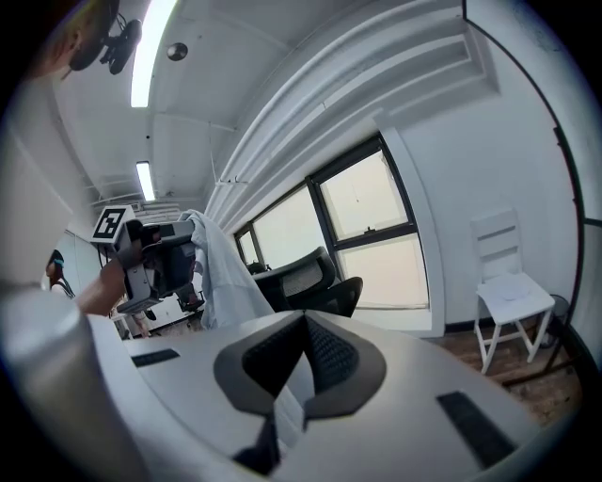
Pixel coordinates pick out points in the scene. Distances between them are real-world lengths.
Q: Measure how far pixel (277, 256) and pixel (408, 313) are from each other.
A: I'd say 2025 mm.
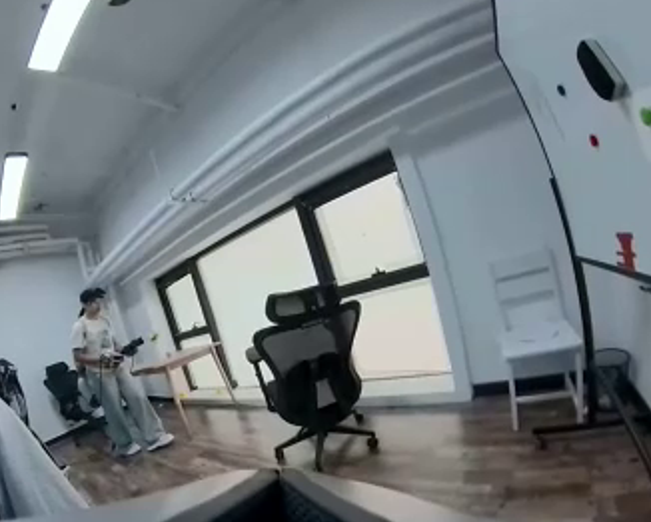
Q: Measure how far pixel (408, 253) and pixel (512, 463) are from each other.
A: I'd say 1521 mm.
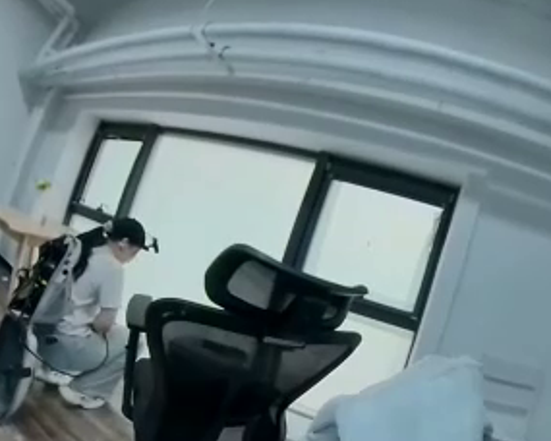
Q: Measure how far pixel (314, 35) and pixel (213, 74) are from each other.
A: I'd say 945 mm.
